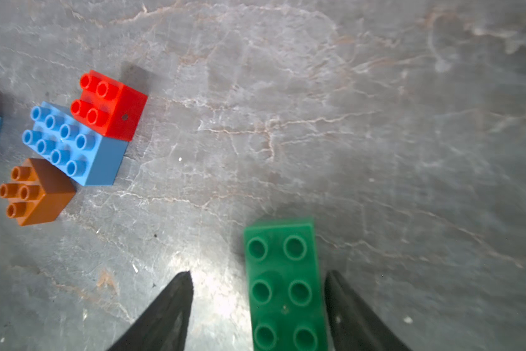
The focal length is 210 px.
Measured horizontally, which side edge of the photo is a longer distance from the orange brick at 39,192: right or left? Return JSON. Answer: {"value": "right"}
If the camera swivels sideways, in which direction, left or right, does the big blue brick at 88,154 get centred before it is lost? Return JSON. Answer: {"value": "left"}
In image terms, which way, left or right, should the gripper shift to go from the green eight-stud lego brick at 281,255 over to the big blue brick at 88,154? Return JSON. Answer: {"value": "left"}
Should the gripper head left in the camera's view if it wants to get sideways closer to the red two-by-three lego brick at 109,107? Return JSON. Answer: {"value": "yes"}
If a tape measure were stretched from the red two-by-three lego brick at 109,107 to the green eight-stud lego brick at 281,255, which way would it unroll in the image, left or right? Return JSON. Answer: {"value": "right"}
